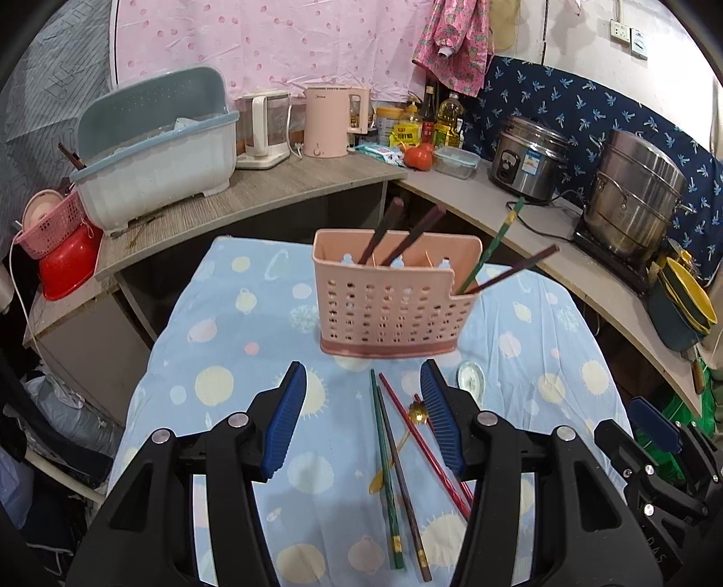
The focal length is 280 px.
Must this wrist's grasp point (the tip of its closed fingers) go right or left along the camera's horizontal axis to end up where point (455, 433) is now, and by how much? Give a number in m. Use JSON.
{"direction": "right", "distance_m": 0.029}

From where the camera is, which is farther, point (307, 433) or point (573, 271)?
point (573, 271)

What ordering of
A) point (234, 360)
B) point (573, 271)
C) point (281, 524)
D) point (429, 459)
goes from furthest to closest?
point (573, 271)
point (234, 360)
point (429, 459)
point (281, 524)

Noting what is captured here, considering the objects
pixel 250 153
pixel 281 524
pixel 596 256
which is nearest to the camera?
pixel 281 524

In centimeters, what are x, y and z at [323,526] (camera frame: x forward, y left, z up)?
(19.6, 3.7, -22.4)

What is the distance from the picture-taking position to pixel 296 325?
1.242 feet

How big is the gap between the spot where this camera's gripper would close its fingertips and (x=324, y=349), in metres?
0.23

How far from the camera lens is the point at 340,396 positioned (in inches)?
12.10

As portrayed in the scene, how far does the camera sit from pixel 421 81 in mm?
927

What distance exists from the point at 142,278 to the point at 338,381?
57.6 centimetres

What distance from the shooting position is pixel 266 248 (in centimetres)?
47.6

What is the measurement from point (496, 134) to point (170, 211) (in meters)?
1.25

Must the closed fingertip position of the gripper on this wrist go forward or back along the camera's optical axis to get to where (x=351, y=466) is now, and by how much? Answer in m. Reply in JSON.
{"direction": "forward", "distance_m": 0.116}

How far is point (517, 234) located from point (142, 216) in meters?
0.88

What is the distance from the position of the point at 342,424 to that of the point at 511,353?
25.7 cm

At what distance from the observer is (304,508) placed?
208mm

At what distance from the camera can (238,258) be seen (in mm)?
456

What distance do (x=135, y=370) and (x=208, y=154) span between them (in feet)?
1.92

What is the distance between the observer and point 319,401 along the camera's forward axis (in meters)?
0.30

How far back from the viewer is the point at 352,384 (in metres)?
0.32

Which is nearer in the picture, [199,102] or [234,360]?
[234,360]

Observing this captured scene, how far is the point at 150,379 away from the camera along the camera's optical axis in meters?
0.28

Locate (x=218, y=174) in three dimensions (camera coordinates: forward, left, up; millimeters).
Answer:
(521, 319, 264)

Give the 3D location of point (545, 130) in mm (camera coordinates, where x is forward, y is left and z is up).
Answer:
(596, -552, 491)

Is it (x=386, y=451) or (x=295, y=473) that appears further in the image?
(x=386, y=451)

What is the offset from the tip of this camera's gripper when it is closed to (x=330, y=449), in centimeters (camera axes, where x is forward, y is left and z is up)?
(12.9, 3.3, -13.0)

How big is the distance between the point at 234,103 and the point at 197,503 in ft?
2.91
